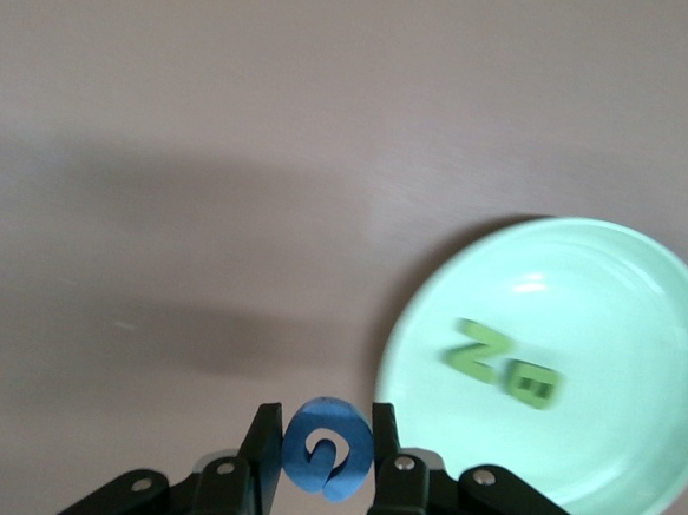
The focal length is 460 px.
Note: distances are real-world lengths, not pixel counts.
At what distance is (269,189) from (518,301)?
15.3cm

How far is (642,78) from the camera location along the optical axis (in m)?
0.251

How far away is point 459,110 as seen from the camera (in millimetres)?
245

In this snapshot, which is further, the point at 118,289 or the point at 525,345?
the point at 525,345

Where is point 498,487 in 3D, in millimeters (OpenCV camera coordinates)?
(35, 53, 102)

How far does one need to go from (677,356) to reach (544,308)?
3.35 inches

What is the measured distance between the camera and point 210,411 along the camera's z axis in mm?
255

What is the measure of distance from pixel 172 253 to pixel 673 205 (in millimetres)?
286

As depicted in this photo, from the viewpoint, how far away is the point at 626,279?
0.257 meters

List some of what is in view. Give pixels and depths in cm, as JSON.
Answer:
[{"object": "blue letter", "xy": [326, 449], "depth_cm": 15.2}]

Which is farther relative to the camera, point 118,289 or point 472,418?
point 472,418

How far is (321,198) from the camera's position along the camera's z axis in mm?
246

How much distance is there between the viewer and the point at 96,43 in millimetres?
227

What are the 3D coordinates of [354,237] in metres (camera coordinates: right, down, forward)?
(0.006, -0.011, 0.249)

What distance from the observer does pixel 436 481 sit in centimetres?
11.5

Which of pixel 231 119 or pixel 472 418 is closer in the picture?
pixel 231 119

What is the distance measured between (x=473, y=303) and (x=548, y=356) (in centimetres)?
5.8

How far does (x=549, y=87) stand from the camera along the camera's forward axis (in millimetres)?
247
